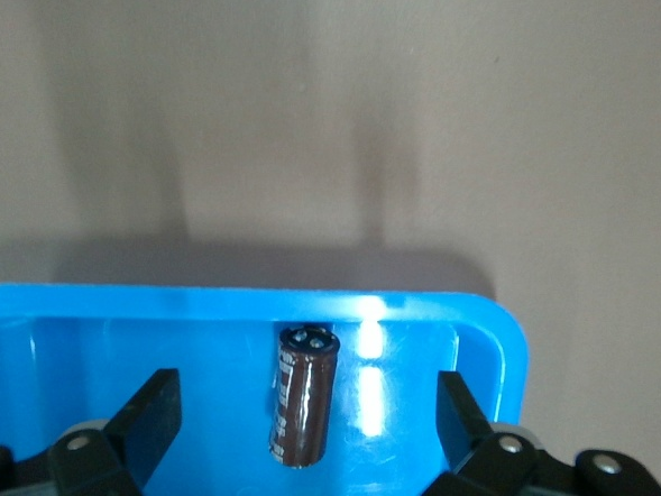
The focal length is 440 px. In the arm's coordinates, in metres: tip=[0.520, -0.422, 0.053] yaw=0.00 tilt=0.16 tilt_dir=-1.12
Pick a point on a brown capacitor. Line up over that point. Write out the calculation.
Brown capacitor: at (308, 349)
Going straight down, the gripper lands at: (307, 354)
Error right in the image ≈ 0.000 m
Error up in the image ≈ 0.001 m
Image right, in the arm's axes = (cos(yaw), sin(yaw)) = (cos(0.00), sin(0.00)) = (1.000, 0.000)
Image up, in the arm's axes = (-sin(yaw), cos(yaw)) = (0.000, 1.000)
Move = error right * image right + error up * image up = 0.000 * (1.000, 0.000) + 0.001 * (0.000, 1.000) = (0.000, 0.001) m
Target = tip + move = (0.520, -0.422) + (0.000, 0.001) = (0.520, -0.421) m
Distance to move = sqrt(0.000^2 + 0.001^2) = 0.001 m
Lined up to begin with (within 0.02 m)? 0.001 < 0.02, so yes
